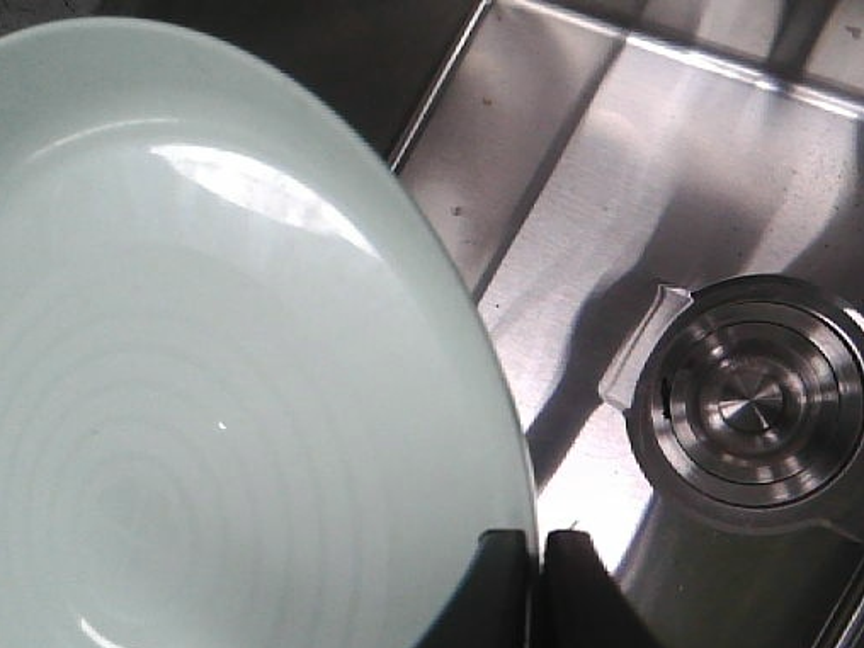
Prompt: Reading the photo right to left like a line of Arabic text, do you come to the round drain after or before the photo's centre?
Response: before

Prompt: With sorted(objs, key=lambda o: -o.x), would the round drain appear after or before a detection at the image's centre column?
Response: before

